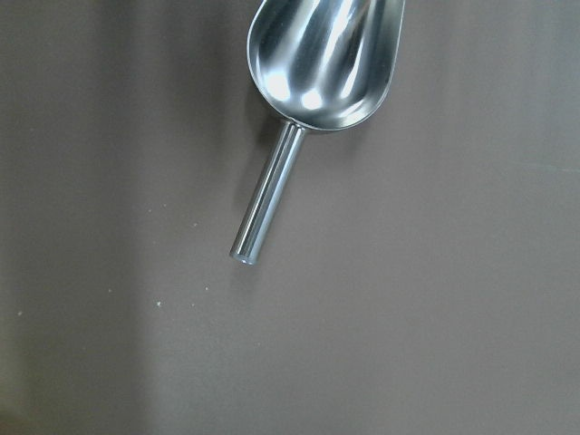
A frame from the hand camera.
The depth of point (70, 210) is 0.295 metres.
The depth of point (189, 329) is 0.318 metres.
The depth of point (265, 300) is 0.324 metres.
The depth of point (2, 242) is 0.292 metres.
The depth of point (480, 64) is 0.323 metres.
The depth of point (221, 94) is 0.299 metres.
